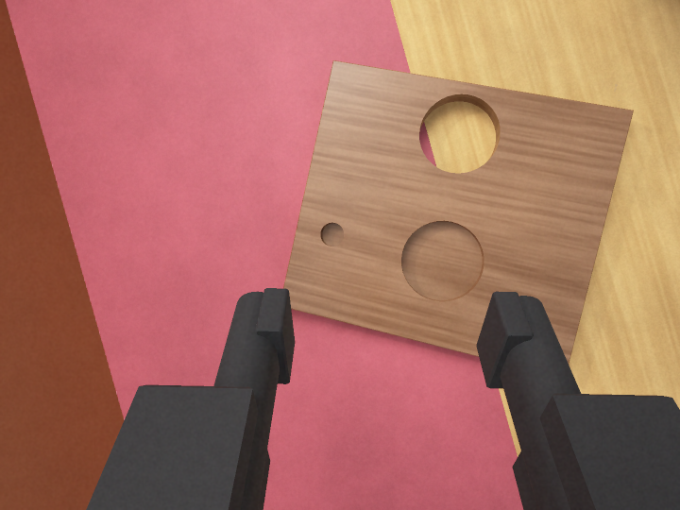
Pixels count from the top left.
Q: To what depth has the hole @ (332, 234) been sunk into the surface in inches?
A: 0.2
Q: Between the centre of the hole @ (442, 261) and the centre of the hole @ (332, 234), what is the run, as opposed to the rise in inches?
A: 2.2
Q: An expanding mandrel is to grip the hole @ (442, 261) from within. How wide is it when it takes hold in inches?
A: 1.6
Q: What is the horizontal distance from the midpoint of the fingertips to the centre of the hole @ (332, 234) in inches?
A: 1.6
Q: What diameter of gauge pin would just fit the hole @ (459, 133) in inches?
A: 1.5
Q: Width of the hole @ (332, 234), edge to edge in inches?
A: 0.5
